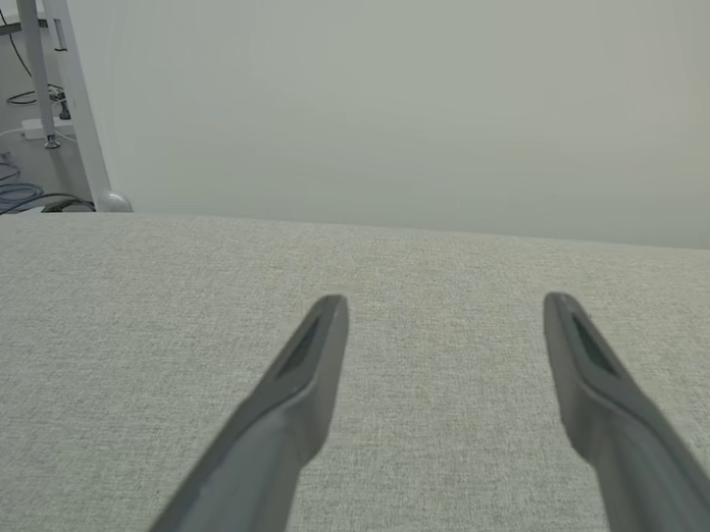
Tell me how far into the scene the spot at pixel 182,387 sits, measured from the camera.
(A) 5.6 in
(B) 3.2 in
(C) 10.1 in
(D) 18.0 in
C
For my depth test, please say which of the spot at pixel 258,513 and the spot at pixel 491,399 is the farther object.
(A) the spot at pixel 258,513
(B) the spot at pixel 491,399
B
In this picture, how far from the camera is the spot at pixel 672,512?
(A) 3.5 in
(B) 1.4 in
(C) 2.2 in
C
